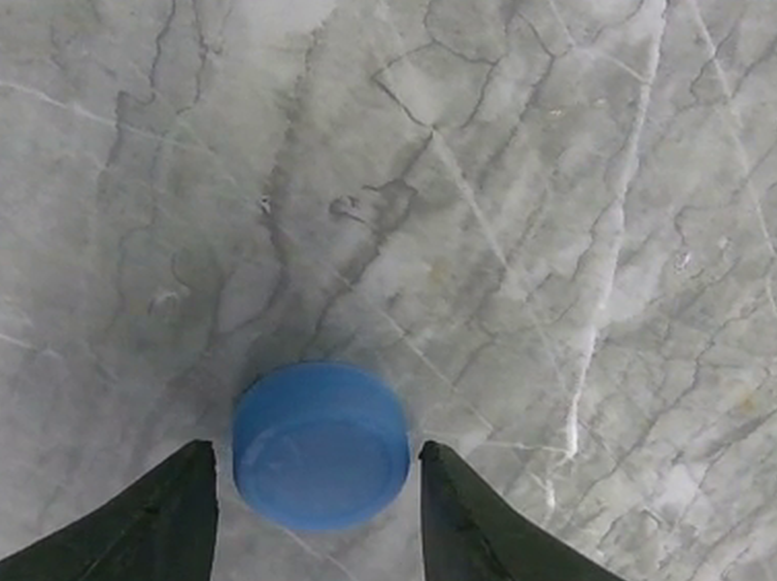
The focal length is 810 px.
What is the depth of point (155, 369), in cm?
14.3
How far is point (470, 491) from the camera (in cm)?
11.5
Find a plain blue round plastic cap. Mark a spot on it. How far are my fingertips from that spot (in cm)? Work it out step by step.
Where the fingertips would meet: at (314, 461), depth ≈ 14.9 cm
Plain blue round plastic cap: at (320, 446), depth ≈ 13.9 cm
Forward = object depth − fingertip depth = 13.9 − 14.9 = -1.0 cm
Right of the fingertips ≈ 0.1 cm
Down from the fingertips ≈ -0.4 cm
Straight-line distance = √(forward² + right² + down²) = √((-1.0)² + 0.1² + (-0.4)²) = 1.1 cm
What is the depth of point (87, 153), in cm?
12.0
